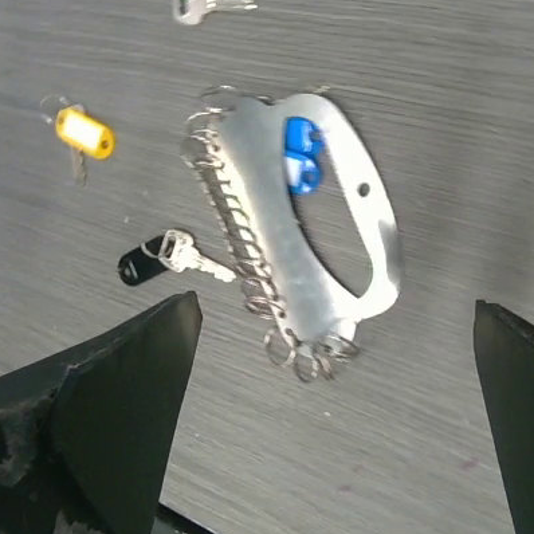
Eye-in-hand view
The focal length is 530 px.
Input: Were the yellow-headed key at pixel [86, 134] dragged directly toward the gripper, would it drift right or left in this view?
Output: right
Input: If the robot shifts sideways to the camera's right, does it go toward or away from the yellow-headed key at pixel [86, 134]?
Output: away from
